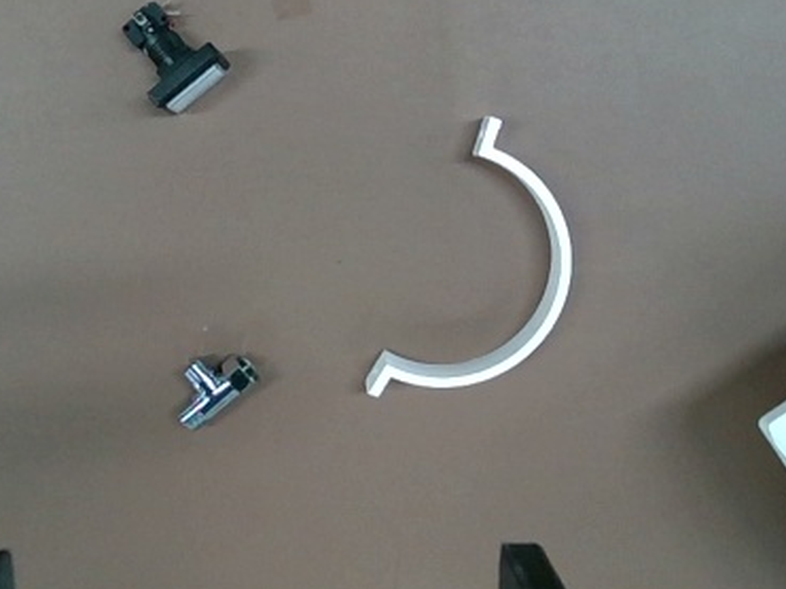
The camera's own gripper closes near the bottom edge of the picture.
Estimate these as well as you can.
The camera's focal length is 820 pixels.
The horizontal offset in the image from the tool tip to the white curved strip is 8.4 cm to the right.
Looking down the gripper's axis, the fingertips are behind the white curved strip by 37.5 cm.
